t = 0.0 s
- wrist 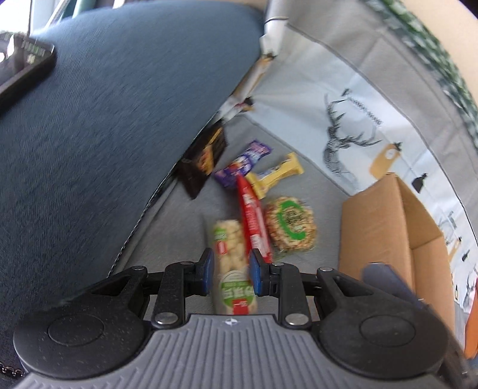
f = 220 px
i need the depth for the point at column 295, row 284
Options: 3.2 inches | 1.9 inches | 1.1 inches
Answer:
3.2 inches
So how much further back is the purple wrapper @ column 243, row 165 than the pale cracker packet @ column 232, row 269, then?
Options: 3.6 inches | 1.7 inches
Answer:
3.6 inches
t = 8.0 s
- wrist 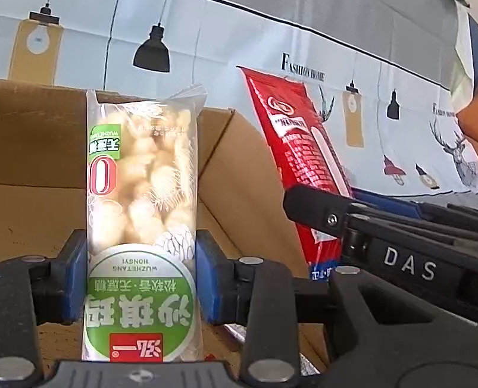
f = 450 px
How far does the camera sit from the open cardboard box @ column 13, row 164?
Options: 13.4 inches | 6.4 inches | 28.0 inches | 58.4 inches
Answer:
13.4 inches
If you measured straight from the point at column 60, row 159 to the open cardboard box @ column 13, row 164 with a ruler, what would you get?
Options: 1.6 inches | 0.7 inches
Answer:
1.6 inches
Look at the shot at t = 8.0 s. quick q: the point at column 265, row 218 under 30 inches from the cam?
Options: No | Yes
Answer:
Yes
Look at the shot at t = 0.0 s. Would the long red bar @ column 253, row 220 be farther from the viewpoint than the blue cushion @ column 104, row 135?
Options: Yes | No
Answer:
Yes
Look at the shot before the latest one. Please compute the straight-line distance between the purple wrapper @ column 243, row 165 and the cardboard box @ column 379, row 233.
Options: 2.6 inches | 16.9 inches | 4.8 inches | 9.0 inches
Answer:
9.0 inches
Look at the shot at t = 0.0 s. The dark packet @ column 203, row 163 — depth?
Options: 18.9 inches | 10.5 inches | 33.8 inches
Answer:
10.5 inches
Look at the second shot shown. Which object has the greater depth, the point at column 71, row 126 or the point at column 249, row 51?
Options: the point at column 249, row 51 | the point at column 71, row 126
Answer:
the point at column 249, row 51
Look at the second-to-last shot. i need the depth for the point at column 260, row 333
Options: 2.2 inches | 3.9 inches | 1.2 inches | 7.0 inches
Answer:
2.2 inches
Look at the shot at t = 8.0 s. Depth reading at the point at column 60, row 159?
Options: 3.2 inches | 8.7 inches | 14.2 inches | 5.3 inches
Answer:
14.2 inches
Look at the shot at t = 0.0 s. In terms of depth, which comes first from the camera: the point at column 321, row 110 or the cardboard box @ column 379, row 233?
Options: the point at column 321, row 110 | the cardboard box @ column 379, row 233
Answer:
the cardboard box @ column 379, row 233
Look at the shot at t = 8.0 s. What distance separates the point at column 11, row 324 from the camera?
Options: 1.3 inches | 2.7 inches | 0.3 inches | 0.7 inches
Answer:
2.7 inches
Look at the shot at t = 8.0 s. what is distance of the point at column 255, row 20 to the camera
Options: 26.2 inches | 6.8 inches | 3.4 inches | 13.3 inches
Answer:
26.2 inches
